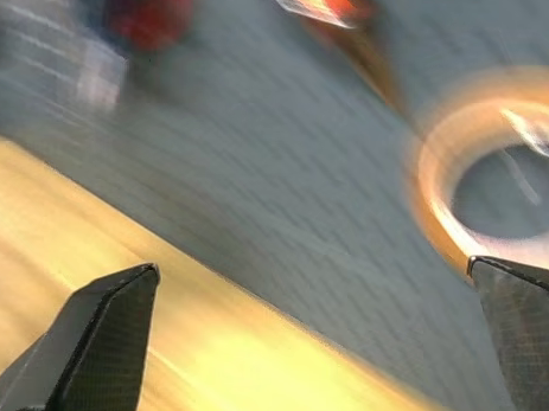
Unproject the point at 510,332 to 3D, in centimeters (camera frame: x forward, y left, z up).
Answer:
(9.0, -4.6, -2.5)

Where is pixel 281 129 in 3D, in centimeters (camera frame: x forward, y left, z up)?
(31.1, -0.5, 4.9)

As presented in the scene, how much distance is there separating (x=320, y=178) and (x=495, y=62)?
0.12m

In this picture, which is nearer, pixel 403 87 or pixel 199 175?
pixel 403 87

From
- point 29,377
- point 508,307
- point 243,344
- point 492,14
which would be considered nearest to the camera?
point 29,377

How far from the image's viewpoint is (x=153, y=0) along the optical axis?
31.8 centimetres

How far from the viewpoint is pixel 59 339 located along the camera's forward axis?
7.0 centimetres

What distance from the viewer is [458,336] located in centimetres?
29.6

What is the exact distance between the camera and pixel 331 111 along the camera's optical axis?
0.28m

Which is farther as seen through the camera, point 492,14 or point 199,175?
point 199,175

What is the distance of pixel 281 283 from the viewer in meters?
0.38

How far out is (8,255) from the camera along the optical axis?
1.429 feet

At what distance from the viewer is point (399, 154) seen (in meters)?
0.27

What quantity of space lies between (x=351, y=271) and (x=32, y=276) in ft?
0.95

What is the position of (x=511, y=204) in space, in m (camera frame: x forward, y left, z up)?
(0.239, -0.121, 0.000)

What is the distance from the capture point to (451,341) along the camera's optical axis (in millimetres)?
302

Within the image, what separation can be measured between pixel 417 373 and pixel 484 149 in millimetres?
179

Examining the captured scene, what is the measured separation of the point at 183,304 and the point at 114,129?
174mm

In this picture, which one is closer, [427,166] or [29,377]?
[29,377]

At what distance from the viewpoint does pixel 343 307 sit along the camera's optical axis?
349 millimetres

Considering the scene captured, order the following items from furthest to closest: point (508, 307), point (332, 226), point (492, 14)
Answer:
point (332, 226) > point (492, 14) > point (508, 307)

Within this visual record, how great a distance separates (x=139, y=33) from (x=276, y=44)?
11.7 cm

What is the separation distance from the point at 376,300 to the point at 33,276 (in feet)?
1.00
